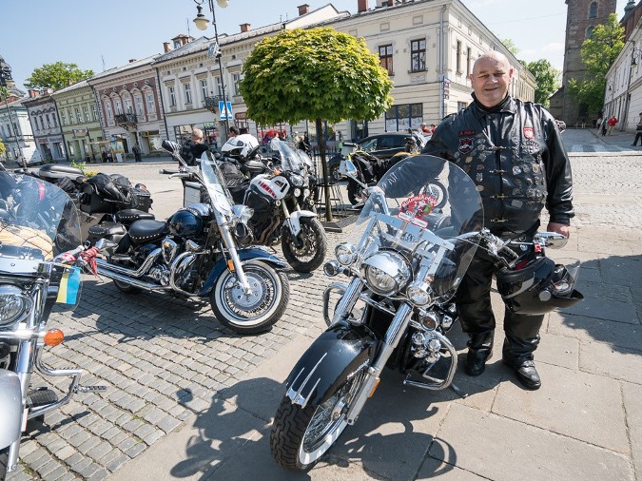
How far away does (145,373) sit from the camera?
3028 mm

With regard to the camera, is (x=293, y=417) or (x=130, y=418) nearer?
(x=293, y=417)

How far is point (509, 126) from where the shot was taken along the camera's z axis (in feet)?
7.69

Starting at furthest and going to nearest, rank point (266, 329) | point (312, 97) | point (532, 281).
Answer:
point (312, 97) > point (266, 329) > point (532, 281)

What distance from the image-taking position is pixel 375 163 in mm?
8425

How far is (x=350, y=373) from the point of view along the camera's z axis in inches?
69.2

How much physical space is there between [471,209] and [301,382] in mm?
1172

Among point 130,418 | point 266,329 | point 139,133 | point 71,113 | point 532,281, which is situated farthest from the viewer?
point 71,113

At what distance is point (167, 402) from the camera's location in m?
2.65

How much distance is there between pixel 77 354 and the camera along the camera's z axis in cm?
342

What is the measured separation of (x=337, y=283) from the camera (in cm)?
218

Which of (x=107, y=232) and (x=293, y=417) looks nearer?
(x=293, y=417)

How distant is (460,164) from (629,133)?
33.1 metres

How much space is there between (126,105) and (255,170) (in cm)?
4301

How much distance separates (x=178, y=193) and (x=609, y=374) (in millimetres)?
11508

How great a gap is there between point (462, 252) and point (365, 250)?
0.49m

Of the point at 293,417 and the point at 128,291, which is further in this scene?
the point at 128,291

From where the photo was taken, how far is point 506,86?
232 centimetres

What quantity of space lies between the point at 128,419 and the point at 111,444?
0.20 metres

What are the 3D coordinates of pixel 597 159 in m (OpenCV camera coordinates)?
(10.43, -3.06, 13.93)

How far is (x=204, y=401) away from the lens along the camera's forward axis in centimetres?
261

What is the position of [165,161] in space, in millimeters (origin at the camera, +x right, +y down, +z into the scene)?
(-12643, -6565, 32913)

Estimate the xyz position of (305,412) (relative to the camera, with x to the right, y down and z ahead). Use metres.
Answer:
(-0.06, 0.74, 1.71)
